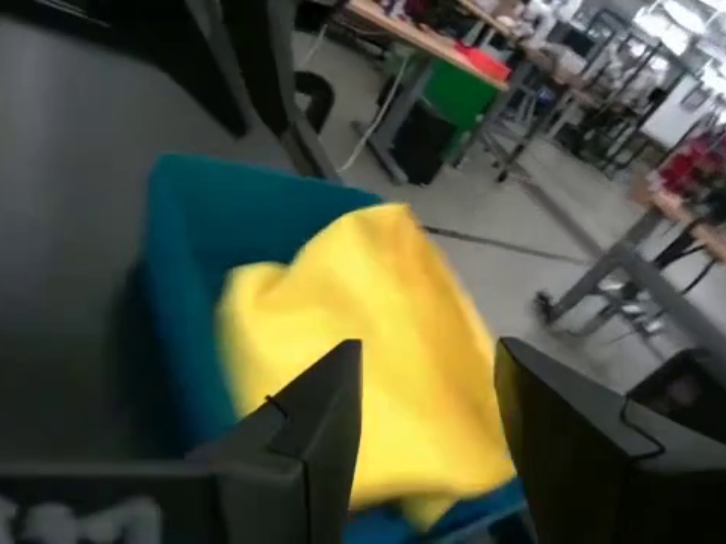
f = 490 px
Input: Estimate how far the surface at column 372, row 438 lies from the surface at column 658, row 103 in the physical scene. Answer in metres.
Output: 4.71 meters.
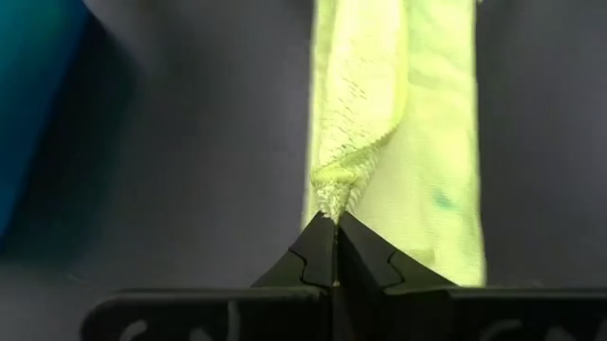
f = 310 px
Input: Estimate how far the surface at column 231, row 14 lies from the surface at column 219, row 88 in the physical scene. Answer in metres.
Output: 0.08 meters.
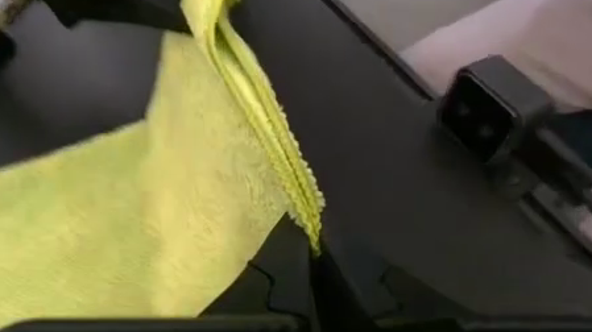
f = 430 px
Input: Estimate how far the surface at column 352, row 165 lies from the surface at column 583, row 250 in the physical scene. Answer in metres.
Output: 0.13 meters.
